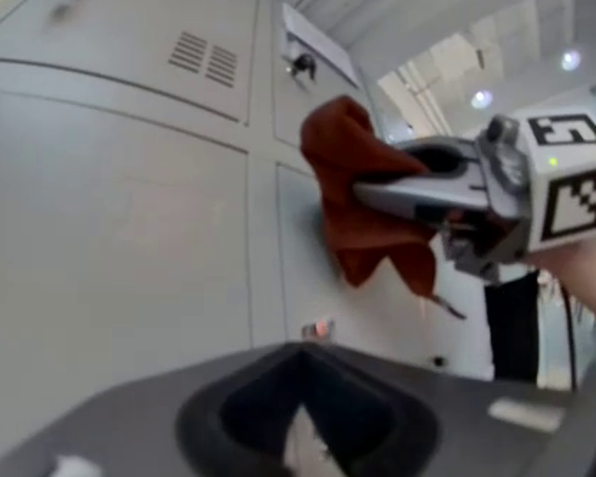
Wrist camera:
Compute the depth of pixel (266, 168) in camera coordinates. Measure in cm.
19
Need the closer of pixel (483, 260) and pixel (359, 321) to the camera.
pixel (483, 260)
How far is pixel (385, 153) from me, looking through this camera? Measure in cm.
14
